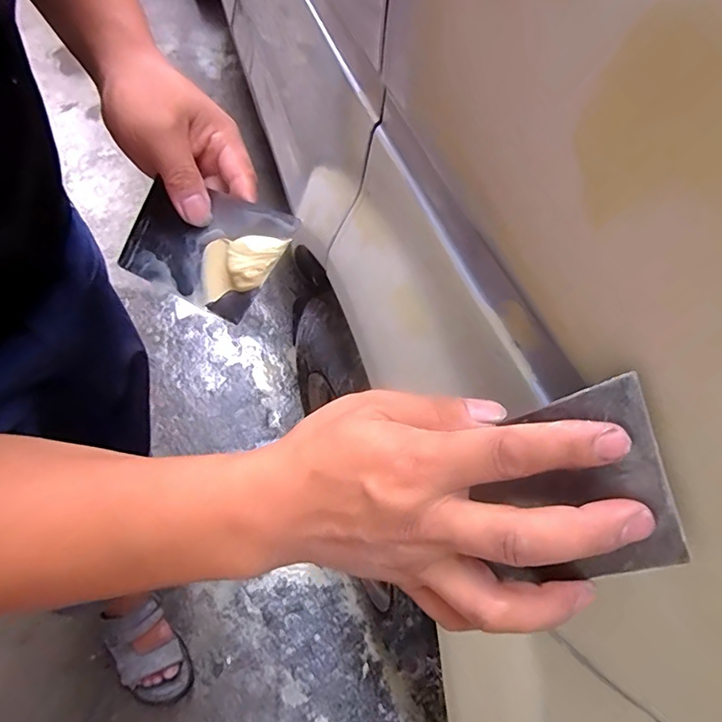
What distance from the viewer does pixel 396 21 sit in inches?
13.38

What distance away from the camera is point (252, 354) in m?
1.325

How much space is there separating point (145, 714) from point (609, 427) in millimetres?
998

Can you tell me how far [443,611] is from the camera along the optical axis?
0.738ft

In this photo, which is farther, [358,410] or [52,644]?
[52,644]

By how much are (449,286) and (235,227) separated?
5.71 inches

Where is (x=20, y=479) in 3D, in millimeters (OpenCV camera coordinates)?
(-159, 55, 237)

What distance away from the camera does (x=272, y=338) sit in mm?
1368

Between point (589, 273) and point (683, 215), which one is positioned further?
point (589, 273)

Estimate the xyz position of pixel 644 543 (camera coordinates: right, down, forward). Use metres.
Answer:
(0.112, 0.072, 0.200)

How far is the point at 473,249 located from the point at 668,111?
0.455 ft

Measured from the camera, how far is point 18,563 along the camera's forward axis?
22.8 centimetres

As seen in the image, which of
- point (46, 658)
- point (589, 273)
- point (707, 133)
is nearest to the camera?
point (707, 133)

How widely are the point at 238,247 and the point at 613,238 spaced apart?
19.7 centimetres

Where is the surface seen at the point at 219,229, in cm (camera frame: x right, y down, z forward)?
(-9.0, -8.3, 32.2)

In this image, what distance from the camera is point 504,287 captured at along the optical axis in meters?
0.293

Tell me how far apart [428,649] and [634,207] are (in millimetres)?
552

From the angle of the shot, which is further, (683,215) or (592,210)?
(592,210)

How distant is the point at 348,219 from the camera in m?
0.470

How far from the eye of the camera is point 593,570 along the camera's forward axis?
0.212m

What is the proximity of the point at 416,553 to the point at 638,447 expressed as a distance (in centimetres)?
9.8

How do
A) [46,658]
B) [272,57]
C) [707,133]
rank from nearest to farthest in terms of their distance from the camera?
1. [707,133]
2. [46,658]
3. [272,57]

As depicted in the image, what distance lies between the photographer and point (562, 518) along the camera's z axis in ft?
0.617
